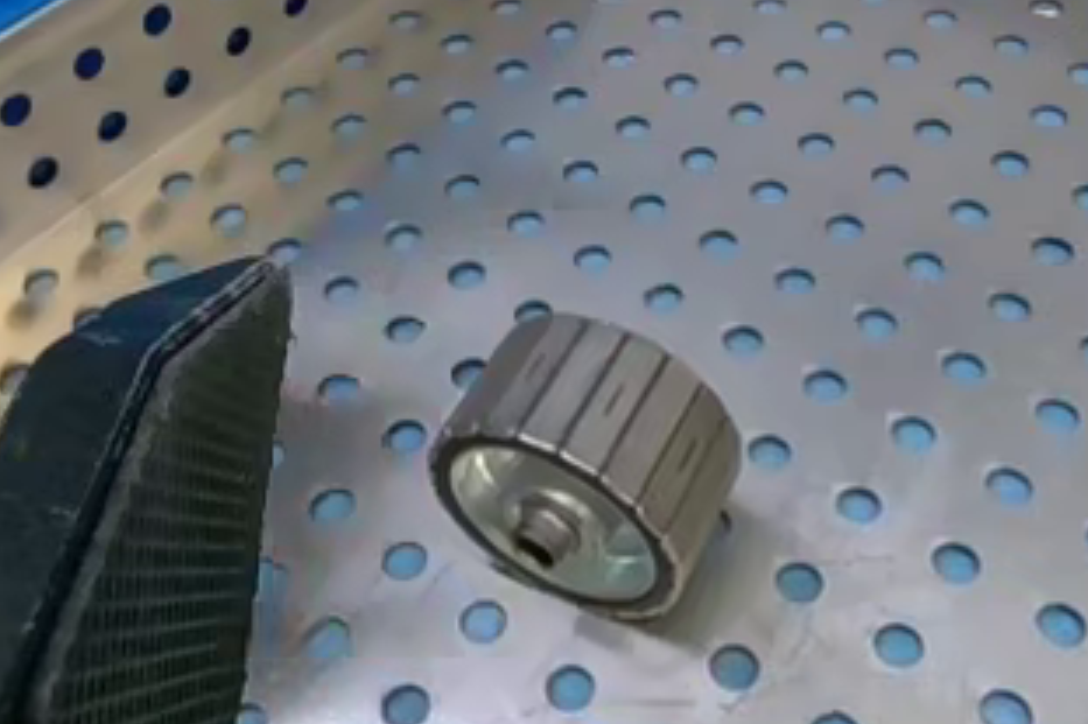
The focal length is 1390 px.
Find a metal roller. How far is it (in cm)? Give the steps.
Location: (589, 452)
Opposite edges: (462, 399), (716, 525)
Apparent size = √((716 − 462)² + (525 − 399)²) = 284 px
Real size ≈ 3.6 cm
Distance from the camera = focal length × real size / apparent size = 1390 × 3.6 / 284 = 17.6 cm
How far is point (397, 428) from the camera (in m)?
0.217
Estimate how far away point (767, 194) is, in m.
0.248
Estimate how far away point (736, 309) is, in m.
0.227
